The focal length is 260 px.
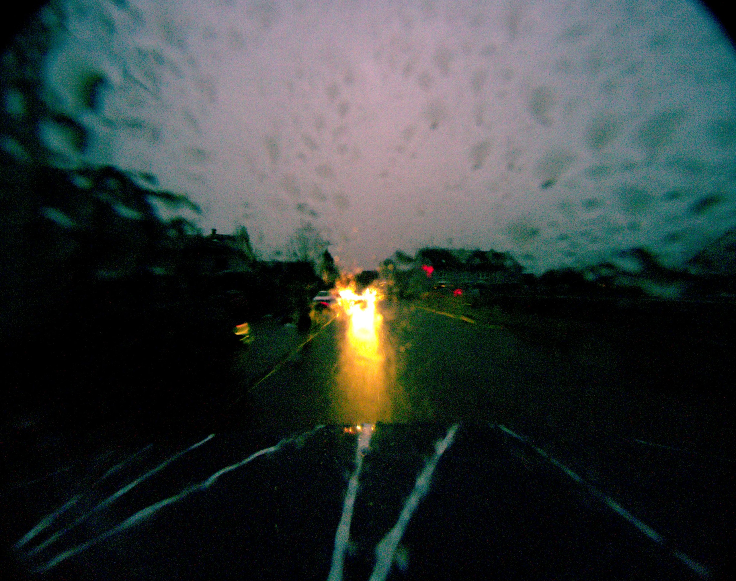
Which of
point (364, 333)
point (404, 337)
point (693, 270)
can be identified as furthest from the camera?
point (693, 270)

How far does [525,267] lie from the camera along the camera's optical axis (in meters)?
59.9

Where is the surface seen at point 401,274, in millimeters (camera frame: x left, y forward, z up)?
(-6652, 51163, 3006)

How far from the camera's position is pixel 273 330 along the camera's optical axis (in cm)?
1103

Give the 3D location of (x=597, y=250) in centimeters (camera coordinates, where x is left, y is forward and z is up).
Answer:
(-1875, 2130, 323)

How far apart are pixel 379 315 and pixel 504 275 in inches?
2051

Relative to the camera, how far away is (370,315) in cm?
1763

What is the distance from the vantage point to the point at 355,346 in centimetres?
803

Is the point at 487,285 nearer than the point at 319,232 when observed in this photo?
No

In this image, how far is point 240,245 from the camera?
37.1 meters

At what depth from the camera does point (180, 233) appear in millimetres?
22069

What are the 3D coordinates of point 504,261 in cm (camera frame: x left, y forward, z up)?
(-3231, 6162, 692)

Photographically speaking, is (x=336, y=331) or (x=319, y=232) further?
(x=319, y=232)

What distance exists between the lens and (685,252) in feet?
48.7

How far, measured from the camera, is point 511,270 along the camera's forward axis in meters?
59.7

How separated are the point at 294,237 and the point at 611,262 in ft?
80.0

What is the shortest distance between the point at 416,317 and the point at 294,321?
7.19m

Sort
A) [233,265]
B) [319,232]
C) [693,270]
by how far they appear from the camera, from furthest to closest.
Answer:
[233,265], [693,270], [319,232]

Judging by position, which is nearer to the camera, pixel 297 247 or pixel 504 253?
pixel 297 247

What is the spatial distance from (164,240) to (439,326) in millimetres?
21527

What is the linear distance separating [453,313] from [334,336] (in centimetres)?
821

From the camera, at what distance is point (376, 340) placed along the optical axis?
8.99 m

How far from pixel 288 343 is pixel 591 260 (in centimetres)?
2472
